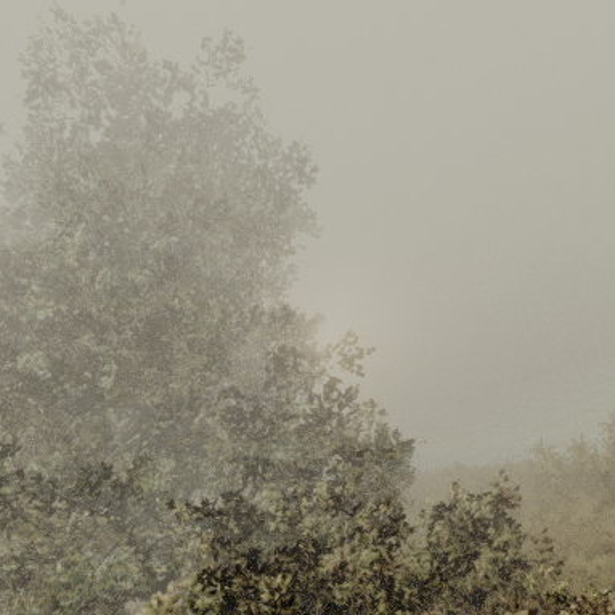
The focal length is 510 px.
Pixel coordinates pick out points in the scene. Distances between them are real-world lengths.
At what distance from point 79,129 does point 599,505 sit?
17.5m

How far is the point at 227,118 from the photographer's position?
48.6 ft

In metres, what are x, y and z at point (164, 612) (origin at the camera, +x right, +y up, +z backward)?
(-1.21, -2.58, -4.07)

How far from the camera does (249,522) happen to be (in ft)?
30.8

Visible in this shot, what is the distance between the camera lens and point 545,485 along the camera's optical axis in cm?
1771

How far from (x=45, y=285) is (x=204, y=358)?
3.13 m

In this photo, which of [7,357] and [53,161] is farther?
[53,161]

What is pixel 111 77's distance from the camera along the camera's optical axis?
1275cm

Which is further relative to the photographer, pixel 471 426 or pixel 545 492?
pixel 471 426

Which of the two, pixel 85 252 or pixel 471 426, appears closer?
pixel 85 252

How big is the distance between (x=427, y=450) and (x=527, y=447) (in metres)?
16.3

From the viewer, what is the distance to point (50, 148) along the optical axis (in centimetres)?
1070

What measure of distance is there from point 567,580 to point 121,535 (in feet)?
31.1

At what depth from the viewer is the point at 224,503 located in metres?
10.3

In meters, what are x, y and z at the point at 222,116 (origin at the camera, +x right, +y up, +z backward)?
(-2.15, 4.72, -13.82)

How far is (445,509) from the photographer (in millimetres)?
10347

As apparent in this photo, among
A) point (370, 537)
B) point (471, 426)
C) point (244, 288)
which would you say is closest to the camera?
point (370, 537)

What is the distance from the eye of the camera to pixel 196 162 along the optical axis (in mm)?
12049

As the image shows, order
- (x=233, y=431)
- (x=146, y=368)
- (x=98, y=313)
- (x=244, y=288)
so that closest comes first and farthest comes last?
(x=98, y=313), (x=146, y=368), (x=233, y=431), (x=244, y=288)
